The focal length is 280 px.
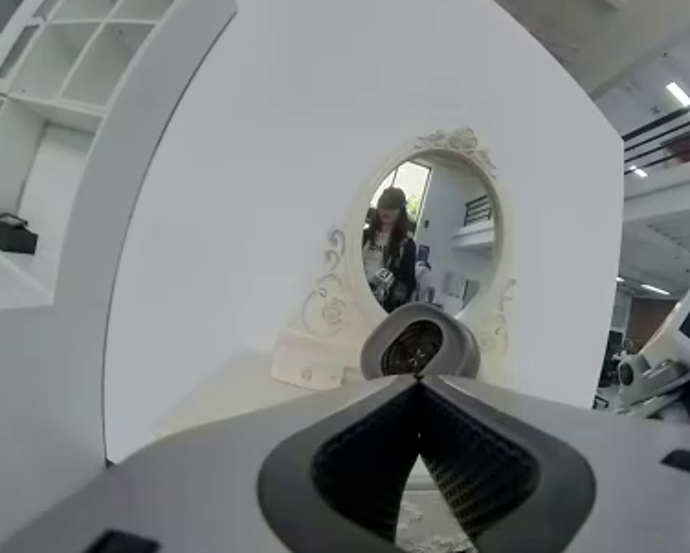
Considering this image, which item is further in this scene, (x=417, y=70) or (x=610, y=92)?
(x=610, y=92)

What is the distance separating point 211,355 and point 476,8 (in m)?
1.73

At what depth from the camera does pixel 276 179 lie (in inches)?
33.33

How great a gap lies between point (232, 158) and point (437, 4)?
1.06 m

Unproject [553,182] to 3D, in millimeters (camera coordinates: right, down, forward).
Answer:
(787, -353, 819)

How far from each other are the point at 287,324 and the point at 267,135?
1.930 ft

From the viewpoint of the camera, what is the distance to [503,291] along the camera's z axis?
2.619 ft

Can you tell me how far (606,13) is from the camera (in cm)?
179.0

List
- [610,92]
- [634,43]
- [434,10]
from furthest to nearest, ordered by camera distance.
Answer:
[610,92] → [634,43] → [434,10]

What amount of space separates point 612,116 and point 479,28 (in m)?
4.82

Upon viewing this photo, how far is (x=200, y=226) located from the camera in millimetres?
854

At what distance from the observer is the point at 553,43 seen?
9.034 ft

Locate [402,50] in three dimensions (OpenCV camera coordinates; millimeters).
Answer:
(168, -840, 818)

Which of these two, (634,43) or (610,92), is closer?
(634,43)

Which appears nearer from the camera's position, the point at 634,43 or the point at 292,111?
the point at 292,111

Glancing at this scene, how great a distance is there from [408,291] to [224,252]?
1.868 ft

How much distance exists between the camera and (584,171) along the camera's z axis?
2.702ft

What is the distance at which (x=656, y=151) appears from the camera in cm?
167.5

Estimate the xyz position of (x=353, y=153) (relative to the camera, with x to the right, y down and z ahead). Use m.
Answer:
(0.013, -0.389, 0.838)

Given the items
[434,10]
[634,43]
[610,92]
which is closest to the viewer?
[434,10]

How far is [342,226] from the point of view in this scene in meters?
0.79

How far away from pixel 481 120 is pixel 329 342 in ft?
3.02

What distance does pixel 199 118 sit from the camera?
844 mm
